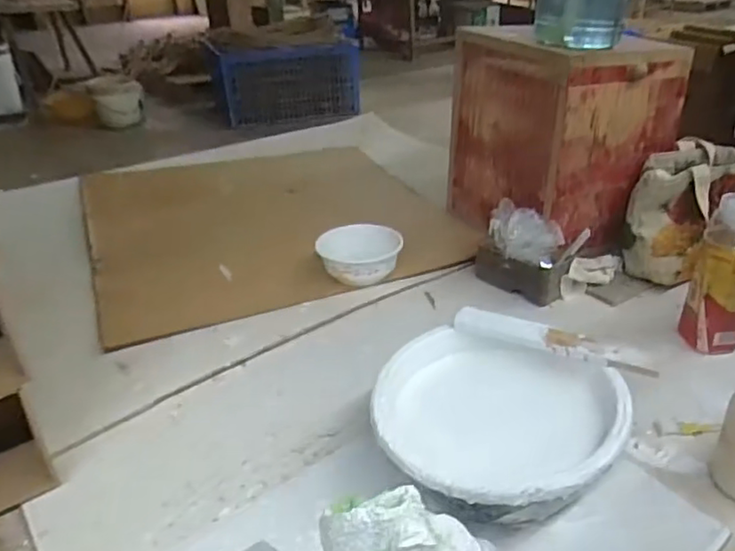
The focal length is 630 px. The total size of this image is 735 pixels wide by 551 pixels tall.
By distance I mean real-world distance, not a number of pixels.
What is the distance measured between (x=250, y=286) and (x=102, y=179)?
0.532 m

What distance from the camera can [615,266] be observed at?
2.833 feet

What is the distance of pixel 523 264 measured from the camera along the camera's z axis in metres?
0.814

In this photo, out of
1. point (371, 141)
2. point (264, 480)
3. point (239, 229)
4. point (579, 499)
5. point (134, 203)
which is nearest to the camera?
point (579, 499)

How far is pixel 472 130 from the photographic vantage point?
0.952 meters

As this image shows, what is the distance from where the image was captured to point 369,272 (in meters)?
0.836

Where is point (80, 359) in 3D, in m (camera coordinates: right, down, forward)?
(-0.312, 0.092, 0.755)

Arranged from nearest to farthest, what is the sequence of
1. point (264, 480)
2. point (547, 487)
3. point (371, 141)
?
point (547, 487), point (264, 480), point (371, 141)

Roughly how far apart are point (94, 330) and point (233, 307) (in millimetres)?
157

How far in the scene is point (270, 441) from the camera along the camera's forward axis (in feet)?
2.130

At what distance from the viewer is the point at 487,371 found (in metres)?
0.593

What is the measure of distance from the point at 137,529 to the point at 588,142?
679 millimetres

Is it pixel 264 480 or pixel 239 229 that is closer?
pixel 264 480

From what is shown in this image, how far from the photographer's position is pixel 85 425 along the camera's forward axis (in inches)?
26.11

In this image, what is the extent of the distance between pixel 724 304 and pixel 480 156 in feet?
1.405

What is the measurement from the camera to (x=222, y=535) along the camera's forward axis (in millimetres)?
545

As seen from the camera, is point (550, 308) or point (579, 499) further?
point (550, 308)

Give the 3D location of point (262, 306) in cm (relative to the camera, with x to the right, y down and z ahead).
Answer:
(-13.1, 3.9, 84.2)

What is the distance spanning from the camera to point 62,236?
103.6 cm

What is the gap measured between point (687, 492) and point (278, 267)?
59.4 centimetres

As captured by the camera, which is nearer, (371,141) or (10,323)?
(10,323)

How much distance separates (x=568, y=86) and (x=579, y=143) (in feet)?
0.271

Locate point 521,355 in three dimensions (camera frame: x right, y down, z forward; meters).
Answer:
(0.148, 0.077, 0.587)
